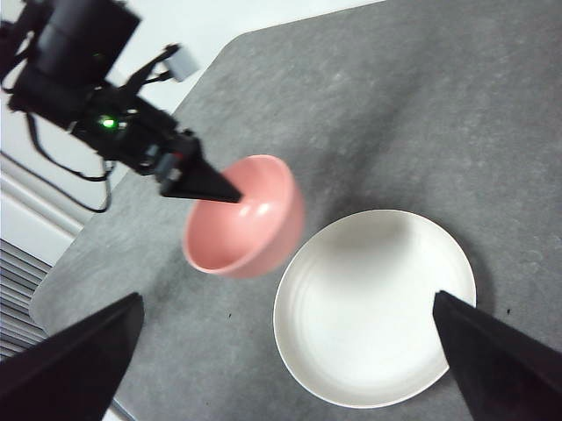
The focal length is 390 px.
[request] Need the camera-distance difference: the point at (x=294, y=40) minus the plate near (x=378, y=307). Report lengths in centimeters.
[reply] Measured from the camera, the point at (x=294, y=40) sits behind the plate near (x=378, y=307) by 44.5 cm.
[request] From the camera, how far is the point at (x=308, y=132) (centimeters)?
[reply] The point at (x=308, y=132) sits 62.5 cm from the camera.
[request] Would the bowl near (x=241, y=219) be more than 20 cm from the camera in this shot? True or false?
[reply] True
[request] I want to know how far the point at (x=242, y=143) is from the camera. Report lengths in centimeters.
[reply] The camera's distance to the point at (x=242, y=143) comes out to 70.4 cm.
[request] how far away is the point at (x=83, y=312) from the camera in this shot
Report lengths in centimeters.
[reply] Measured from the camera, the point at (x=83, y=312) is 64.3 cm away.
